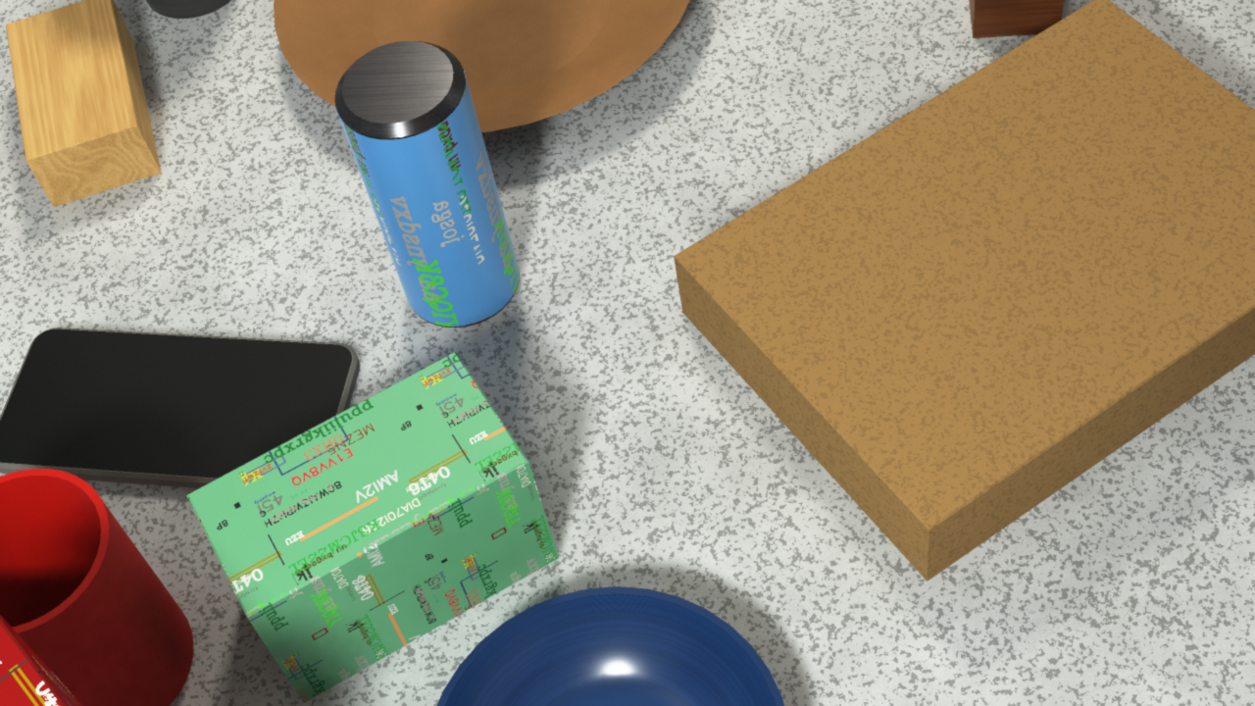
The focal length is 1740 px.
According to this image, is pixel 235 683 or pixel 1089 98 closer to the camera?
pixel 235 683

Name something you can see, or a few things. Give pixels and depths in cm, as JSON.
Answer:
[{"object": "can", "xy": [429, 180], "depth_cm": 70.0}, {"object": "box", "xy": [376, 526], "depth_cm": 63.9}]

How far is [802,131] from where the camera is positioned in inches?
32.57

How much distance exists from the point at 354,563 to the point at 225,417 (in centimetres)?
15.5

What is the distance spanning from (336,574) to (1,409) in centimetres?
24.3

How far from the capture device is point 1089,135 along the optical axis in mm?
750

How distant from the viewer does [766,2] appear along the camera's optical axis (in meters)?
0.88

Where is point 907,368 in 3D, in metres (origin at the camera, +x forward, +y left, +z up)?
(0.692, -0.111, -0.006)

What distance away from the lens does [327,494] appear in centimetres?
65.0

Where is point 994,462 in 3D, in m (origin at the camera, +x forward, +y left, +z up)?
(0.662, -0.140, -0.042)

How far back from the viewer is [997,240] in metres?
0.72

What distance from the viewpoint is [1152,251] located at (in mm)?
710

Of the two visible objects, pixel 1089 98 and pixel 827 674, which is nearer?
pixel 827 674

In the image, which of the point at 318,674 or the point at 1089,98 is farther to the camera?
the point at 1089,98

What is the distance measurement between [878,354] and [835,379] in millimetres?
21

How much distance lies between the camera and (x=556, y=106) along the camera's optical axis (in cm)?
82.6

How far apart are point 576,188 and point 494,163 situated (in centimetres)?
4.5

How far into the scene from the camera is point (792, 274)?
2.382 feet
